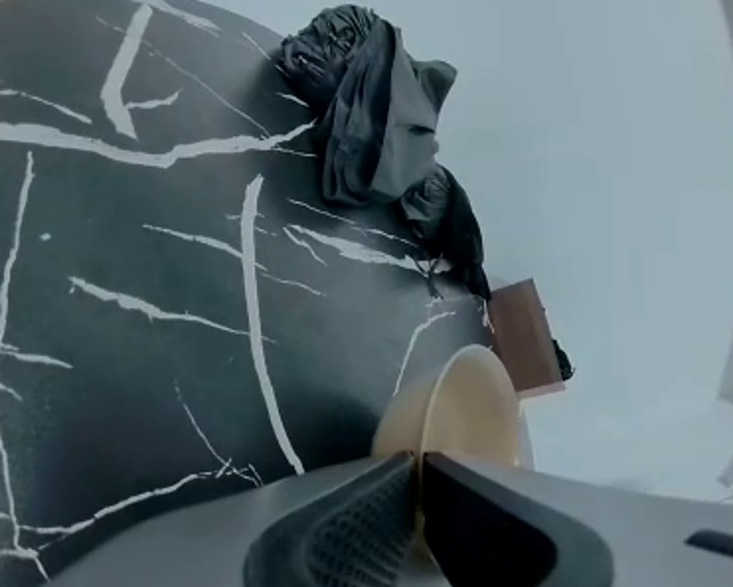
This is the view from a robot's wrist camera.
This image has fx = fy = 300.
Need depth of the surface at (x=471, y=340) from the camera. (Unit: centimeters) 38.1 cm
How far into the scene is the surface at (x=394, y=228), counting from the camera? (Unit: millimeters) 281 mm
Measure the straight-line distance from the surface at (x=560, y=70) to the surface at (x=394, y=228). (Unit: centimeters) 38.8 cm
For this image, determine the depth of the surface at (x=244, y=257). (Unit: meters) 0.135 m
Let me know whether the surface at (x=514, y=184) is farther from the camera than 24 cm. yep
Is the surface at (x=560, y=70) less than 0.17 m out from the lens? nope
